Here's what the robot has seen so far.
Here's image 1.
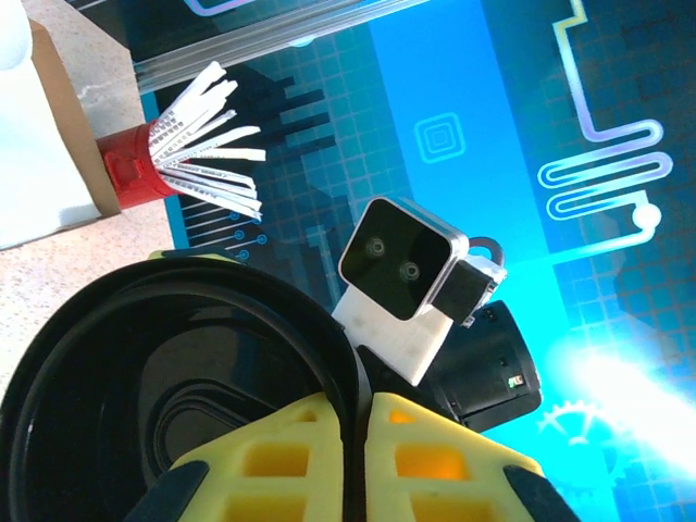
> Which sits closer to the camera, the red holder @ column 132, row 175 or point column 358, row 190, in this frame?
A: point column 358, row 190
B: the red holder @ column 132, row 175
B
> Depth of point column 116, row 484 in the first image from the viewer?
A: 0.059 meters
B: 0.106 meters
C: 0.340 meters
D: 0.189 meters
B
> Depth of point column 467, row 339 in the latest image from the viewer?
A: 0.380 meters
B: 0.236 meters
B
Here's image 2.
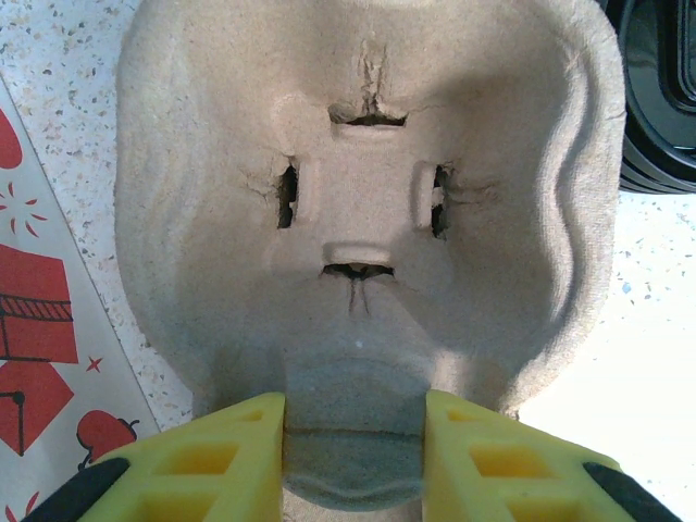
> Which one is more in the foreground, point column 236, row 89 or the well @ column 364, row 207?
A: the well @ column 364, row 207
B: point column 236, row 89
B
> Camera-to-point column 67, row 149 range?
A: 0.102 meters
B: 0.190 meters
B
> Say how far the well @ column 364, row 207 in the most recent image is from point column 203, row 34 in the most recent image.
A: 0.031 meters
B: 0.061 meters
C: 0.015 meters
B
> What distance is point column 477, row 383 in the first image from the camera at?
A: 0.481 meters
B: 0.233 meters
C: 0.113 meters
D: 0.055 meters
B
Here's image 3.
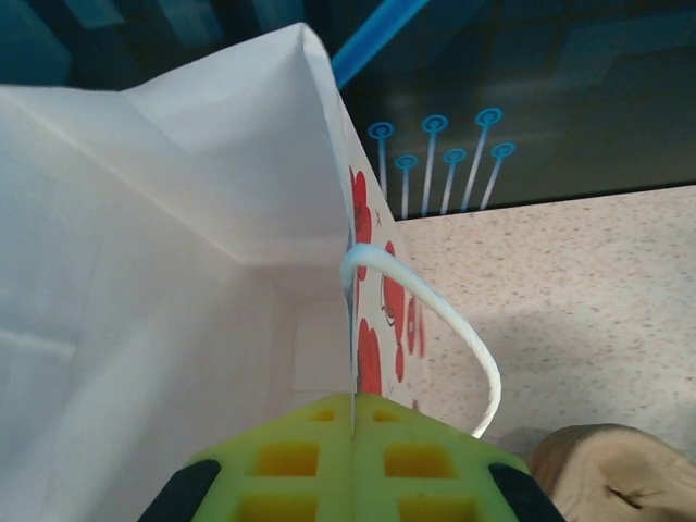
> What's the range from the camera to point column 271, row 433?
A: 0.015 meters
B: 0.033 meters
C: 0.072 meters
C
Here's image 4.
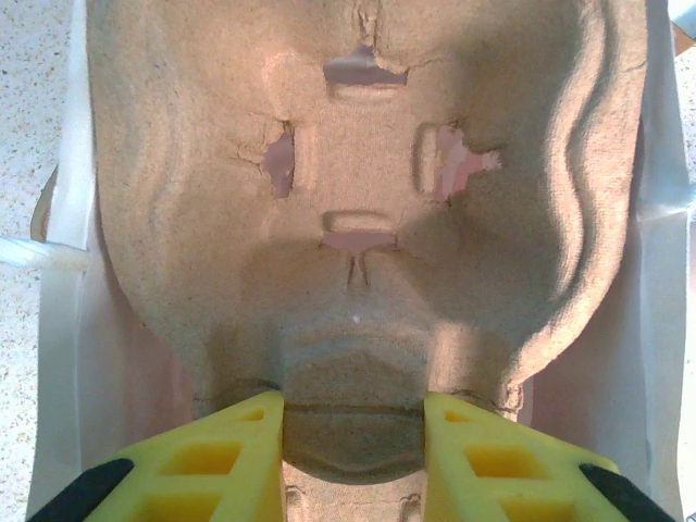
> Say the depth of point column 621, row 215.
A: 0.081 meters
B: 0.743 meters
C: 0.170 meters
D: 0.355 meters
A
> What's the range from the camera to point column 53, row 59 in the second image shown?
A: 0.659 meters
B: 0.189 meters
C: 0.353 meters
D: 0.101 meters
B
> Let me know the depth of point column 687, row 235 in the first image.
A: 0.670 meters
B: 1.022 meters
A
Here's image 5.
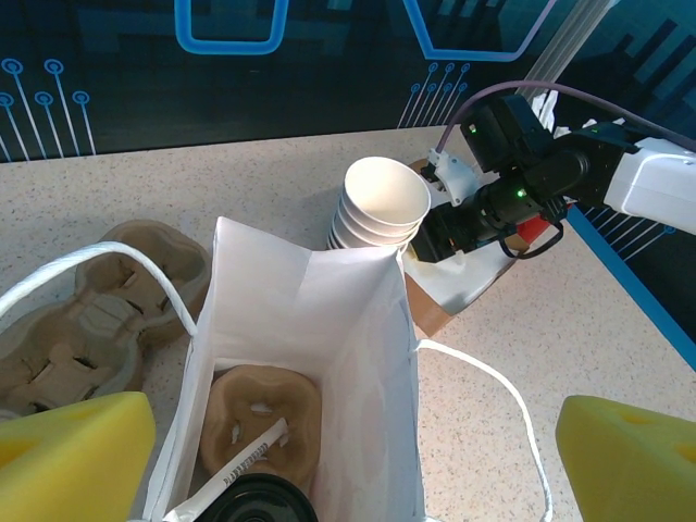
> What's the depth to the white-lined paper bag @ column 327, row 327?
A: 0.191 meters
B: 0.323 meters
B
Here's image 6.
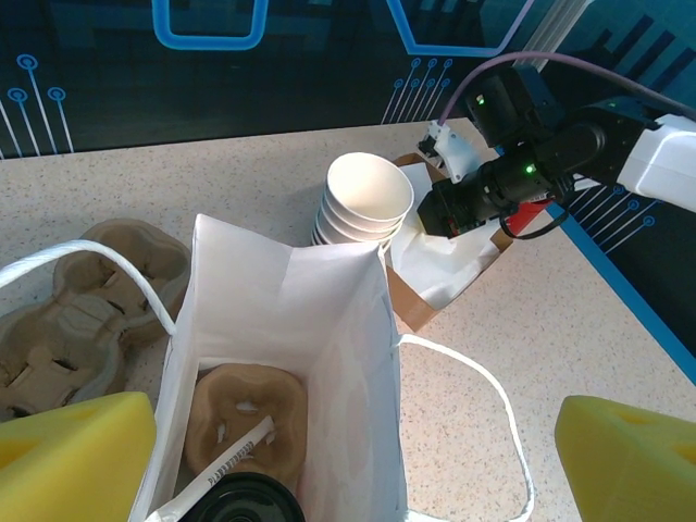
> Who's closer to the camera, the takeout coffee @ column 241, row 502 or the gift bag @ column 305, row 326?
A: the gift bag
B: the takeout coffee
B
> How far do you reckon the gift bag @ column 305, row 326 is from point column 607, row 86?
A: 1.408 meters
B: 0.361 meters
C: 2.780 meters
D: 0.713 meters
D
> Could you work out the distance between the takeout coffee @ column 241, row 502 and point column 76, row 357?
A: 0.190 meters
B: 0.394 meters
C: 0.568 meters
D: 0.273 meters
A
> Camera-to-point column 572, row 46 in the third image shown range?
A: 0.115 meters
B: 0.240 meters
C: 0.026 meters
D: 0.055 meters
B
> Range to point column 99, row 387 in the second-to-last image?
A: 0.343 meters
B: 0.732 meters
A
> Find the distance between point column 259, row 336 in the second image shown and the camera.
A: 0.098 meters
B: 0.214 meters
A
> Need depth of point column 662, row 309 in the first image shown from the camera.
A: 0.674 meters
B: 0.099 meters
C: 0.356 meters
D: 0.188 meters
A
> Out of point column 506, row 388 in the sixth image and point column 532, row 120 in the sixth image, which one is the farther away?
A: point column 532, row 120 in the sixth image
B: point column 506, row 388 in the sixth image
B
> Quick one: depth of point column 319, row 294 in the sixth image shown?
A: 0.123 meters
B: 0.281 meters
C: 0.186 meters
B
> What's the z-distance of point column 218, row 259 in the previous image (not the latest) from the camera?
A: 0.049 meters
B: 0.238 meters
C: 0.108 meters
B
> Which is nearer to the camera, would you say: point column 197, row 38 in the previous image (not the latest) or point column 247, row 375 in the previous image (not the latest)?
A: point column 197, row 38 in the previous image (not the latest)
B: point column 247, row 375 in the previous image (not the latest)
B
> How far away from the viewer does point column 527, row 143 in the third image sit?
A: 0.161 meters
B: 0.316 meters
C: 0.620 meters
B
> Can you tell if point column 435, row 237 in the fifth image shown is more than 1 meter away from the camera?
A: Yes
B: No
B
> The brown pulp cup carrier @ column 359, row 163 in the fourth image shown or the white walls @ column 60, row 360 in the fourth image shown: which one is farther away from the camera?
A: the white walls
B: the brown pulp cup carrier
B
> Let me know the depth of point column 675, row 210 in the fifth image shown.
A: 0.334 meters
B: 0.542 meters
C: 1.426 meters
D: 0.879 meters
A
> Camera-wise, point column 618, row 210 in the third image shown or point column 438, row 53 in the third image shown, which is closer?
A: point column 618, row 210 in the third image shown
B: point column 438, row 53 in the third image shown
B
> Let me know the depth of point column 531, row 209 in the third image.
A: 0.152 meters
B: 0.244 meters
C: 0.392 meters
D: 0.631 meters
C
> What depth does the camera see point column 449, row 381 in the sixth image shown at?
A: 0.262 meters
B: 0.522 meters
B
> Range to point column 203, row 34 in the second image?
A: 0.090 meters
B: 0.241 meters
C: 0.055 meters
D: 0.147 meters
A
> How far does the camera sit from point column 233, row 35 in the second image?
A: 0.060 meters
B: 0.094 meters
B
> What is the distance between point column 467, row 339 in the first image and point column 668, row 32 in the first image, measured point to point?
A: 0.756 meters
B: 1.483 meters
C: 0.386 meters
A
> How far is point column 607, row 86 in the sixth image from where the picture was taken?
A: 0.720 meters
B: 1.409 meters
A
